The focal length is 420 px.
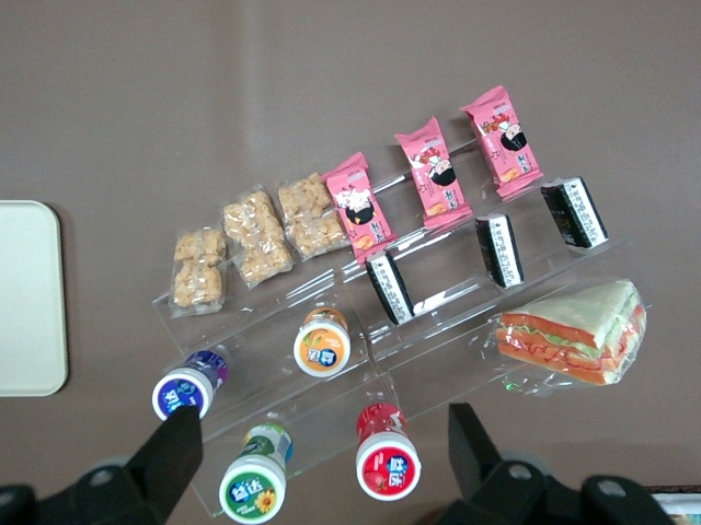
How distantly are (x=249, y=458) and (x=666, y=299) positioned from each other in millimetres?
581

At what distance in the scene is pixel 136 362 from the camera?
581 mm

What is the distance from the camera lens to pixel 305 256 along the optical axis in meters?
0.523

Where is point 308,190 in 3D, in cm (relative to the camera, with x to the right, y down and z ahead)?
(-6.0, -9.2, 53.7)

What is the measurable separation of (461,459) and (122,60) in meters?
0.630

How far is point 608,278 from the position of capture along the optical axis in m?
0.576

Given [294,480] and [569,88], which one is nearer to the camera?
[569,88]

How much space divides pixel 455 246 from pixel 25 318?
594 mm

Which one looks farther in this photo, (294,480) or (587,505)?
(294,480)

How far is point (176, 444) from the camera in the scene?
120 mm

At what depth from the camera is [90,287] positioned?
572mm

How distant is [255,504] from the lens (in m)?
0.356

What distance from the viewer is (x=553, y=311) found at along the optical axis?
381 millimetres

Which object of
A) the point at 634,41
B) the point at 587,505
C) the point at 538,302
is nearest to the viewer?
the point at 587,505

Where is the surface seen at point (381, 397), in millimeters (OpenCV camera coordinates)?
(37, 188, 589)

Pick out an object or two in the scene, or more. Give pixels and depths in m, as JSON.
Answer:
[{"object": "red-lidded bottle", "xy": [386, 465], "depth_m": 0.357}]

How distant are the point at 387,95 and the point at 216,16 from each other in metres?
0.244

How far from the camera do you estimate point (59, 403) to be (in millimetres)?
584
